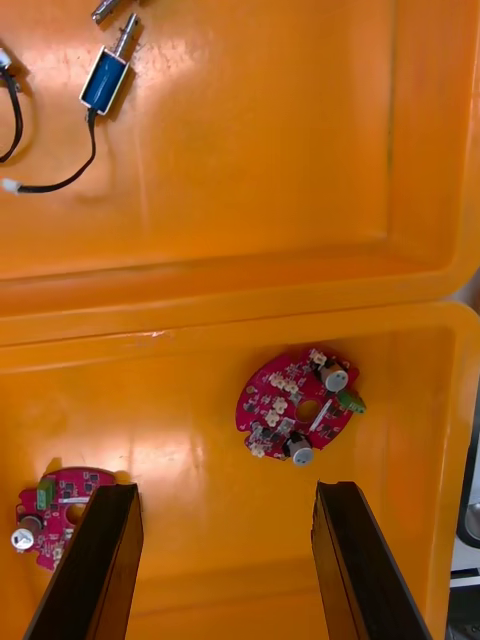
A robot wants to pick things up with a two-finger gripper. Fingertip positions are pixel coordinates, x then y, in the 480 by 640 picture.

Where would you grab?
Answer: [[58, 160], [77, 210]]

